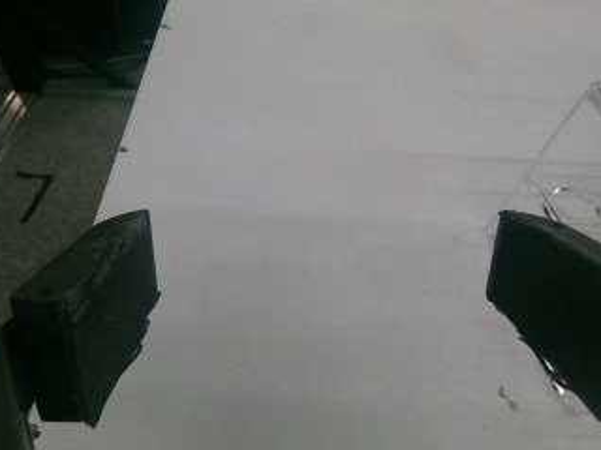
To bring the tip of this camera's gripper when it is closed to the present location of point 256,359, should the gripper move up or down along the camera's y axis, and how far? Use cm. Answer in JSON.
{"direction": "down", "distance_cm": 4.4}

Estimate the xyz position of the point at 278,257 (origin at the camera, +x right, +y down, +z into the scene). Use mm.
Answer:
(-9, 13, 166)

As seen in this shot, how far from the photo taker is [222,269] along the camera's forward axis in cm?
16.0

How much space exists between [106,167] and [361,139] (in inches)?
42.28

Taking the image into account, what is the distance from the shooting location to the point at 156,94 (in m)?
0.22

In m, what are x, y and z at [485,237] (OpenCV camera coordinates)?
(0.082, 0.005, 0.186)

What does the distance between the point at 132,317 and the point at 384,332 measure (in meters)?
0.10

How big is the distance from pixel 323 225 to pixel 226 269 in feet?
0.15

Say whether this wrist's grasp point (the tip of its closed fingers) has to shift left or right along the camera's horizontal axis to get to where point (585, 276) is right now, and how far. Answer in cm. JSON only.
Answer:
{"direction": "right", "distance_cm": 4.7}

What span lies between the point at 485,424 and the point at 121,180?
17.3 cm

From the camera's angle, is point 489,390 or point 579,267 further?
point 489,390

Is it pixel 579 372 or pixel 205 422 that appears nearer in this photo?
pixel 579 372

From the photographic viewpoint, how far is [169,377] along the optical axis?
13.1 centimetres

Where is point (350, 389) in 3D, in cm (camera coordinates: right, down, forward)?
(1.6, 5.5, 13.7)

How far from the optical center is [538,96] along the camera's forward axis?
0.866 ft

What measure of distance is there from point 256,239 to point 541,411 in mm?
119

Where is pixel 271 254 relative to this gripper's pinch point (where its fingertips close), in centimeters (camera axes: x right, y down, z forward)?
(-1.6, 1.0, 5.5)

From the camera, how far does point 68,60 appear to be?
1355 millimetres

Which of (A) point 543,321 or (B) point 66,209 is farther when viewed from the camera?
(B) point 66,209

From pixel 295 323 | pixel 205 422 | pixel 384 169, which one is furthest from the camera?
pixel 384 169

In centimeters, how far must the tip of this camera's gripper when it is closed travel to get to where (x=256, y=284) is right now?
5.4

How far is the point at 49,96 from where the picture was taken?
1.28 meters

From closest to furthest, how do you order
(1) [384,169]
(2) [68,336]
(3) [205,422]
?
(2) [68,336] → (3) [205,422] → (1) [384,169]

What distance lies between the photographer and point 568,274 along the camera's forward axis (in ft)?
0.26

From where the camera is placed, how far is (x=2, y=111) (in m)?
1.20

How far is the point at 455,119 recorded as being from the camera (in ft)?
0.78

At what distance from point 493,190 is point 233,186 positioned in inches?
4.99
